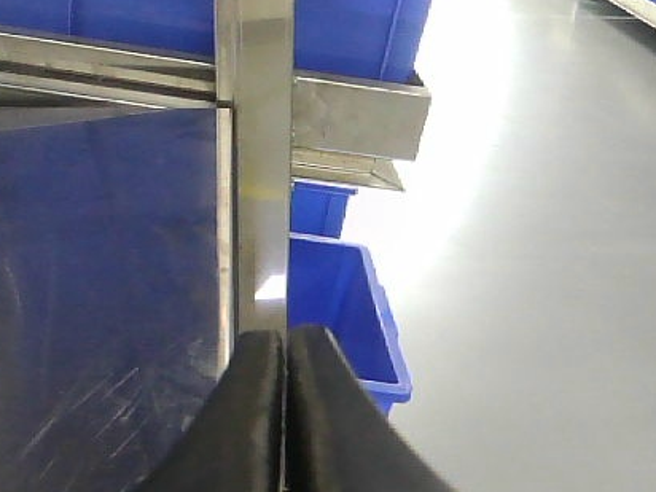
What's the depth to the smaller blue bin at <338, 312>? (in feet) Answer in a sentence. The distance from the camera to the smaller blue bin at <338, 312> is 4.4 feet.
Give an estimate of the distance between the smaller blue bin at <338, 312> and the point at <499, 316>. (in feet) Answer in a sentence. Between the smaller blue bin at <338, 312> and the point at <499, 316>, the distance is 2.0 feet.
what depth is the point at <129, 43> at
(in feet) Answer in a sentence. The distance between the lens and the point at <129, 43> is 2.4 feet.
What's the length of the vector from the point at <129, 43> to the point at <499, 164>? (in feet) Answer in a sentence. The Euclidean distance from the point at <129, 43> to the point at <499, 164> measures 6.4 feet.
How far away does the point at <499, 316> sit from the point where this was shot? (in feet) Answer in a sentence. The camera sees the point at <499, 316> at a depth of 6.0 feet.
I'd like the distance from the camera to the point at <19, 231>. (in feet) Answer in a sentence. The picture puts the point at <19, 231> at a depth of 1.5 feet.
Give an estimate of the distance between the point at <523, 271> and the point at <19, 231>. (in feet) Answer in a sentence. The point at <19, 231> lies at a distance from the point at <523, 271> of about 5.5 feet.
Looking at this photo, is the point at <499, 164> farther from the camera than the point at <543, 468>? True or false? true
